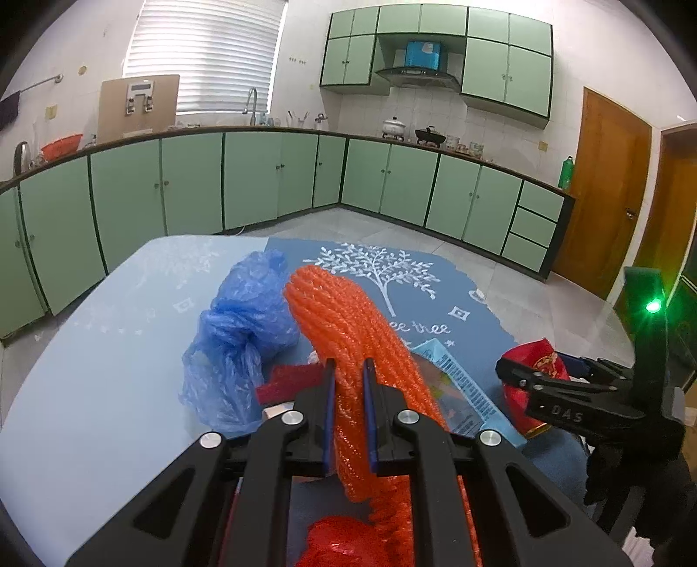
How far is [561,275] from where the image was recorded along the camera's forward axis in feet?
6.69

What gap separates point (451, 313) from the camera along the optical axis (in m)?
0.33

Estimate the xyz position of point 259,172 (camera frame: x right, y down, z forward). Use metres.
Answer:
(-0.629, -0.876, 1.659)

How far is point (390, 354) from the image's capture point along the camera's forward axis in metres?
0.13

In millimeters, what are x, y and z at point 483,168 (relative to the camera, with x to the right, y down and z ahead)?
(1056, -1008, 1729)

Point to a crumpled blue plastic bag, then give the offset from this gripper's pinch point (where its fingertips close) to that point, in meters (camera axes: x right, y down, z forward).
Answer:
(235,340), offset (-0.083, -0.002, 0.052)

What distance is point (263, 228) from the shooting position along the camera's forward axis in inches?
74.92

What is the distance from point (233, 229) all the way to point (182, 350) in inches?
68.50

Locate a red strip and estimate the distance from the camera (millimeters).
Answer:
(292,380), 168 millimeters

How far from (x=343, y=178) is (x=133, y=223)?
196.5 cm

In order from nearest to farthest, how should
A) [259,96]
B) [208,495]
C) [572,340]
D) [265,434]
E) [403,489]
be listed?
[208,495] < [265,434] < [403,489] < [572,340] < [259,96]

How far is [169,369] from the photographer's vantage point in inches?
7.63

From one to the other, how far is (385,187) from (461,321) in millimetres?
2229

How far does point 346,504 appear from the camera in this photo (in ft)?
0.43

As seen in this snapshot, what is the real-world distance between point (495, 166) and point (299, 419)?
2235mm

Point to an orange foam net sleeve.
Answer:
(344,319)

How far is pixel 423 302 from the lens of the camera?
344 millimetres

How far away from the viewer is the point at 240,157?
1482mm

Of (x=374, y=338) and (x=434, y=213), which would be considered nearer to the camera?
(x=374, y=338)

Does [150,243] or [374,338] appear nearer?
[374,338]
